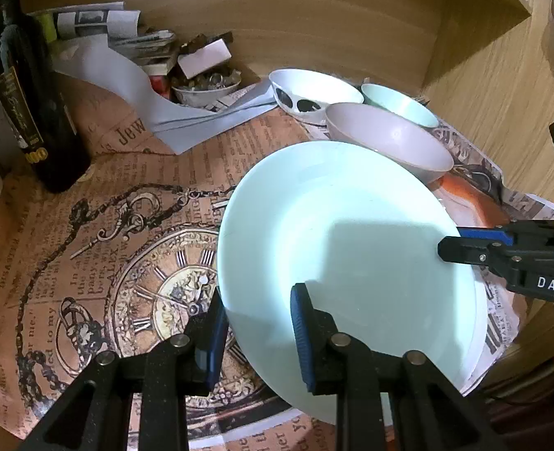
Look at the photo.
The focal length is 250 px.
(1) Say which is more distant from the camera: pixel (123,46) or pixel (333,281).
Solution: pixel (123,46)
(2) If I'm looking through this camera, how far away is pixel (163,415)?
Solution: about 4cm
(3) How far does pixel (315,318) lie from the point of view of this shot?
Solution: about 9cm
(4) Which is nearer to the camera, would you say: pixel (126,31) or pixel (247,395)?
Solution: pixel (247,395)
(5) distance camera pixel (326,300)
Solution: about 13cm
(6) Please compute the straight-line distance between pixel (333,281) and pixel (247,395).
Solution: about 8cm
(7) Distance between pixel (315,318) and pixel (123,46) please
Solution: about 33cm
